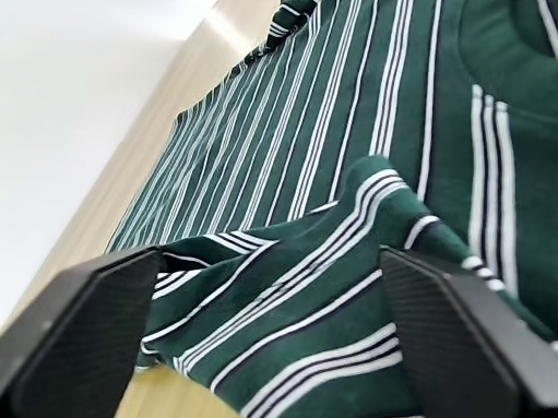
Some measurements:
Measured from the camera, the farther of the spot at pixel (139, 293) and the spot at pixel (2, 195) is the spot at pixel (2, 195).
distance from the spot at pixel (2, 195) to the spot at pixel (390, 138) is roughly 24.1 inches
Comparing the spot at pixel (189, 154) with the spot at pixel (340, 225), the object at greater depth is the spot at pixel (189, 154).
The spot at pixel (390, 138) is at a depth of 5.7 inches.
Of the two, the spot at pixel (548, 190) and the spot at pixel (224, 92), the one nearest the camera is the spot at pixel (548, 190).
